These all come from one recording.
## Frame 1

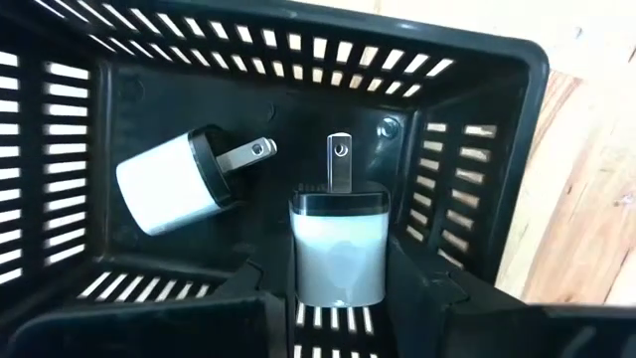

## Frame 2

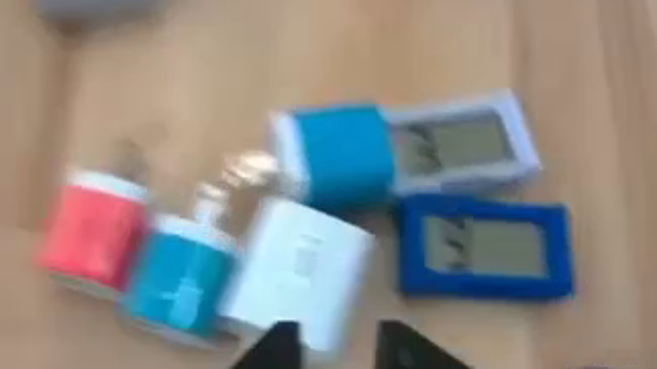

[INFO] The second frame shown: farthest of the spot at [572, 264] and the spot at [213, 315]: the spot at [572, 264]
